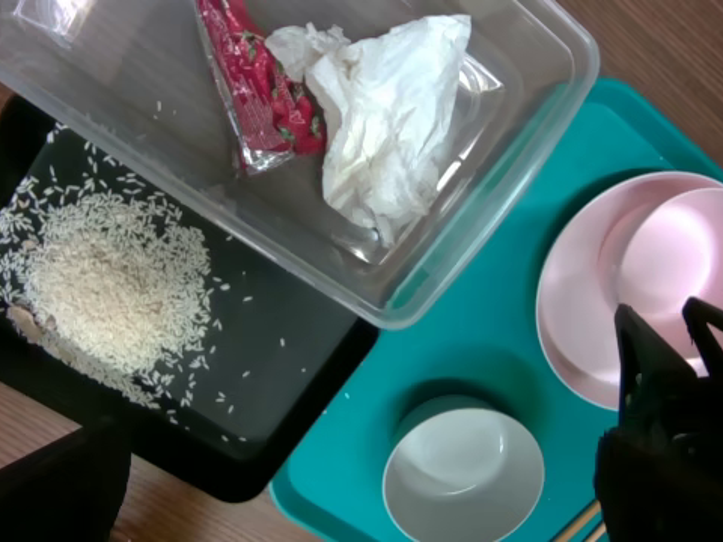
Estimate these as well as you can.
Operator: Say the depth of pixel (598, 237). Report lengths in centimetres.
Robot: Roughly 36.1cm
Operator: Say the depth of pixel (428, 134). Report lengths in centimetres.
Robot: Roughly 30.9cm
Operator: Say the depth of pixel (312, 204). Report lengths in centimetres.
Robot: Roughly 34.9cm
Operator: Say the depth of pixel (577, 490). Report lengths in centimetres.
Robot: Roughly 42.0cm
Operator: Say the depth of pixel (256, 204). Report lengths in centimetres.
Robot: Roughly 34.7cm
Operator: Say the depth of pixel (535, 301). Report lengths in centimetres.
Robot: Roughly 37.7cm
